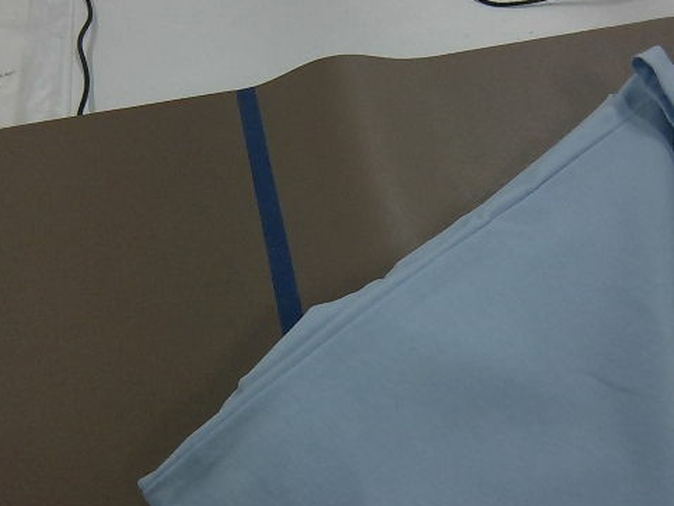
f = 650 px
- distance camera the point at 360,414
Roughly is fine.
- 0.25 meters
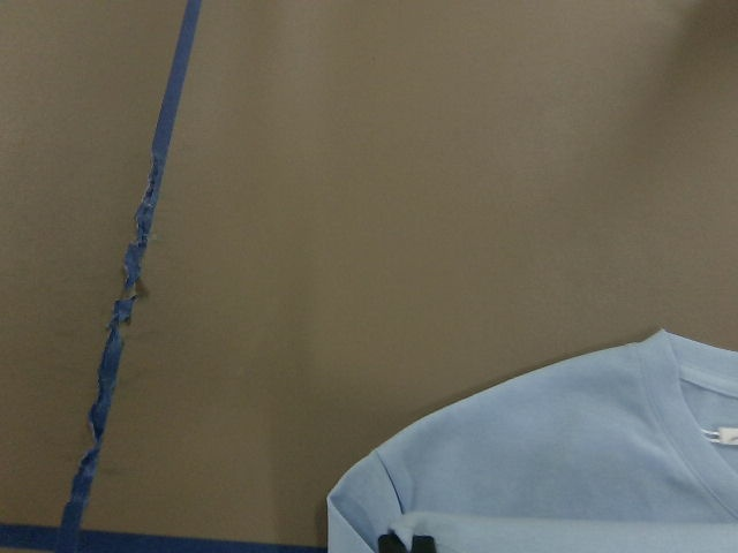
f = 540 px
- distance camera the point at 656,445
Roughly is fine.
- 0.27 meters
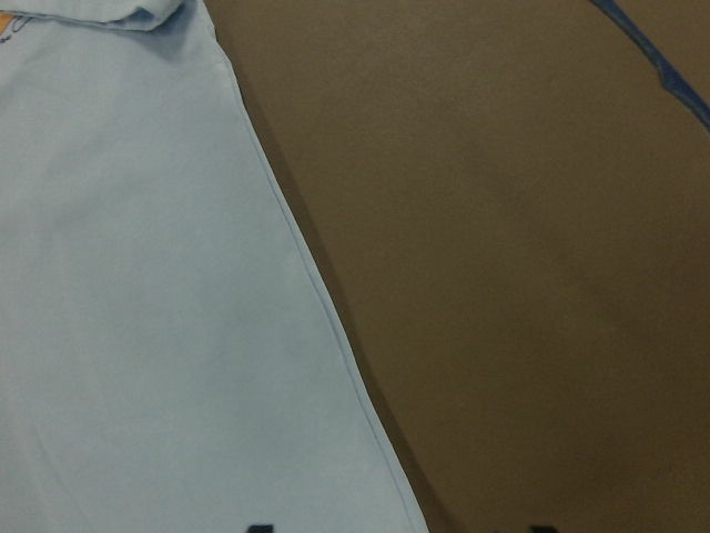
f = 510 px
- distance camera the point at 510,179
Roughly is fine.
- 0.26 meters
